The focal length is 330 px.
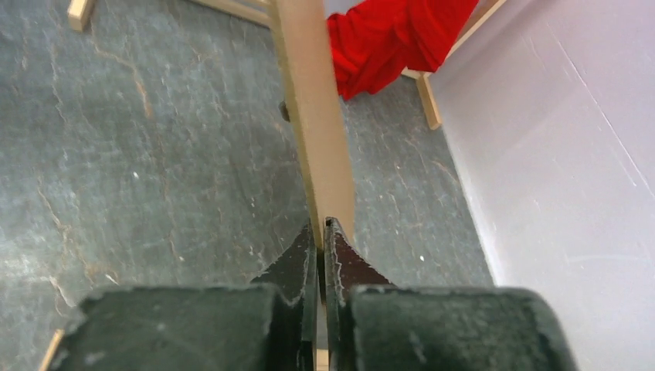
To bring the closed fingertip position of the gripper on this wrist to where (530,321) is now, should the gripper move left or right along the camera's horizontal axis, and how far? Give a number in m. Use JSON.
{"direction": "right", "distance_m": 0.021}

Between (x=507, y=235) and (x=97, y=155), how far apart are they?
61.5cm

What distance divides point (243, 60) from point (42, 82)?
250 millimetres

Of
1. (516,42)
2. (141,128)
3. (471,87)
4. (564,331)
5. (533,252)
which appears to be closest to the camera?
(141,128)

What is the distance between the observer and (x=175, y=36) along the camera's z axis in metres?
0.470

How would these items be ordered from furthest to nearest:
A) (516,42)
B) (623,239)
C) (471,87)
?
1. (471,87)
2. (516,42)
3. (623,239)

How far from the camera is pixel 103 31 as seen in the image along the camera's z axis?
420mm

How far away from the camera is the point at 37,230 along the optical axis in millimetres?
298

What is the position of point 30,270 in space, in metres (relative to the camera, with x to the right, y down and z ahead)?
(-0.253, 0.071, 0.284)

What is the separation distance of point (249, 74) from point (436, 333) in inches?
20.61

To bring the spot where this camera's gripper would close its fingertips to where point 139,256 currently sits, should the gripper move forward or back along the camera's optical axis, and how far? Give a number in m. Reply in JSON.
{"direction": "forward", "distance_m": 0.178}

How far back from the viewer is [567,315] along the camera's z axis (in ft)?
1.595

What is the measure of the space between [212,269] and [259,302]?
35.0 centimetres

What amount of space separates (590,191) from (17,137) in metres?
0.704

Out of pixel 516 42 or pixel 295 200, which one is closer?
pixel 295 200

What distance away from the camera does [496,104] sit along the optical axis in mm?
625

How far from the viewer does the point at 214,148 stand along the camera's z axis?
1.379 ft

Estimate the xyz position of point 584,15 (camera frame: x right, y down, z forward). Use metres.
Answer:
(0.400, -0.265, 0.512)

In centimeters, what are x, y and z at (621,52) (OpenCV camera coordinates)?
(41.6, -18.8, 46.7)

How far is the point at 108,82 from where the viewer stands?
0.393m

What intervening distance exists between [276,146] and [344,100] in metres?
0.176

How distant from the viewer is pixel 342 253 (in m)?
0.099

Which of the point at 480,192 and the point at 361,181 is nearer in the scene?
the point at 361,181

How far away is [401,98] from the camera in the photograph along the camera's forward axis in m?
0.671

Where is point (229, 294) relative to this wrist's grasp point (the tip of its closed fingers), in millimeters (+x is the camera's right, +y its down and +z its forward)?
(-8, -6, -116)

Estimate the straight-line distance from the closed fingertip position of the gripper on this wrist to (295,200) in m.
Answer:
0.296
